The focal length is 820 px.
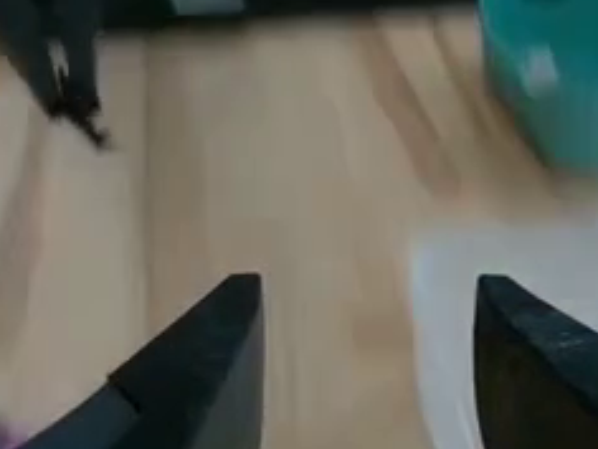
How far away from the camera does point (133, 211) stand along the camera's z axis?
424mm

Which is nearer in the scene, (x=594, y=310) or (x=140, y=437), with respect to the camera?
(x=140, y=437)

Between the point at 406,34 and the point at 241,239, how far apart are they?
23.9 cm

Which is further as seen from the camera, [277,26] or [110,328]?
[277,26]

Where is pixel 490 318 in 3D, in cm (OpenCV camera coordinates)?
(2.3, 1.1, 10.0)

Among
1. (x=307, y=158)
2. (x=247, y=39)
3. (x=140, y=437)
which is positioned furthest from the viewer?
(x=247, y=39)

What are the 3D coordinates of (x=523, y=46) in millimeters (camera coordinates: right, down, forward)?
(146, -116, 532)

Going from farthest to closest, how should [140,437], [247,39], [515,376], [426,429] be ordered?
[247,39] > [426,429] > [515,376] > [140,437]

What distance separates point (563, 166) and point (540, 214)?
0.04 metres

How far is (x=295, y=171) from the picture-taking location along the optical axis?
447 millimetres

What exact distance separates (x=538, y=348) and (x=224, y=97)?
0.44 m

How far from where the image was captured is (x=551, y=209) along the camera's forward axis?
16.56 inches

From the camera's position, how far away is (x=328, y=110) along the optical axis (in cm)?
49.5

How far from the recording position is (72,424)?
2.63 inches

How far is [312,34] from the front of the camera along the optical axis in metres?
0.57

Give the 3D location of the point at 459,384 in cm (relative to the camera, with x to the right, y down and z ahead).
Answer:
(6.5, 6.4, 33.5)

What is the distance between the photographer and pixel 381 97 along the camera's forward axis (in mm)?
504

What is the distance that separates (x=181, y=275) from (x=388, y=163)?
0.444ft

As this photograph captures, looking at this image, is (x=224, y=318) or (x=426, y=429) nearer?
(x=224, y=318)

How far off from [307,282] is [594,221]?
0.15 meters

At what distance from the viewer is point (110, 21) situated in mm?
571

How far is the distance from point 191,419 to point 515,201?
14.86 inches

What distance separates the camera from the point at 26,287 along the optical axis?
382 millimetres
